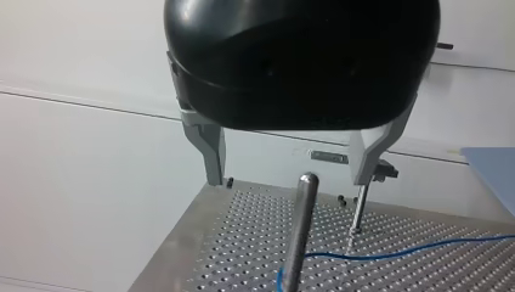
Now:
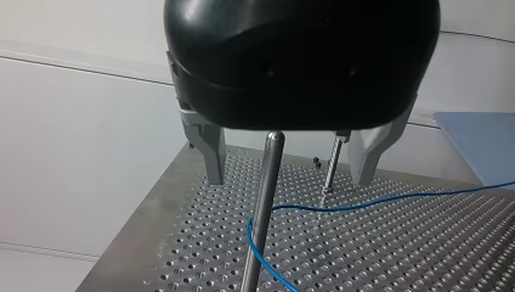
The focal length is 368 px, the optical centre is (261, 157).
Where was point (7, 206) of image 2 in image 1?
[28, 242]
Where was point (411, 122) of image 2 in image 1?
[436, 157]
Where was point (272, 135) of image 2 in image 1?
[305, 178]
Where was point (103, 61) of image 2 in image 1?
[127, 99]
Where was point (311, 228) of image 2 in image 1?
[341, 274]
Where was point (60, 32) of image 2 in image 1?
[87, 72]
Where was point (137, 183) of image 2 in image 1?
[156, 219]
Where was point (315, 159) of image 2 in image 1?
[339, 198]
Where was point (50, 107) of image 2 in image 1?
[74, 144]
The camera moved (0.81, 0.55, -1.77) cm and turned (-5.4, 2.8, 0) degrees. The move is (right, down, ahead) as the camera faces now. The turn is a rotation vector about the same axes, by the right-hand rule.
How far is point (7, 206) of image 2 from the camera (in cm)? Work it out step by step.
In image 1: (28, 242)
Lens distortion: small
Corrected for the turn = (28, 242) rotated by (5.4, -2.8, 0) degrees = (6, 208)
Shift in y = 208 - 206 = 2 px, too small to triangulate
Depth ≈ 129.0 cm
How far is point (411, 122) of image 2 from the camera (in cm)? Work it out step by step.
In image 1: (436, 157)
Lens distortion: small
Corrected for the turn = (436, 157) rotated by (5.4, -2.8, 0) degrees = (415, 123)
Shift in x = 415 - 411 = 4 px, too small to triangulate
Depth ≈ 115.8 cm
